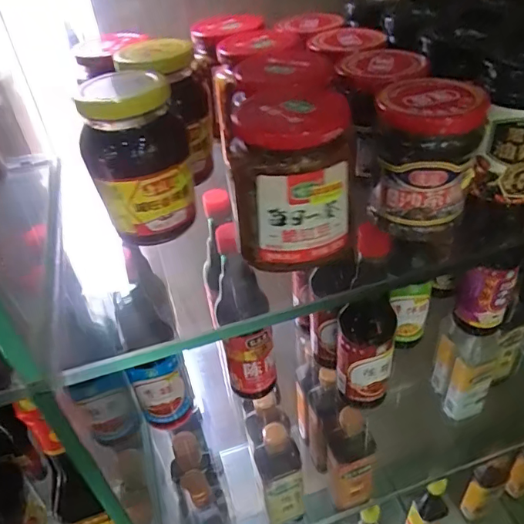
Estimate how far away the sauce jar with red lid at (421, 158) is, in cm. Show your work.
Endpoints: (422, 78), (422, 239)
Actual span ≈ 10.6 cm
Span in pixels = 239 - 78 = 161 px
Focal length ≈ 480 px
Distance = focal length * actual span / span in pixels = 480 * 10.6 / 161 = 31.6 cm
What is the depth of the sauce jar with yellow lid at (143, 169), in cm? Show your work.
Endpoints: (126, 70), (147, 246)
Actual span ≈ 12.2 cm
Span in pixels = sqrt((147 - 126)^2 + (246 - 70)^2) = 177 px
Distance = focal length * actual span / span in pixels = 480 * 12.2 / 177 = 33.1 cm
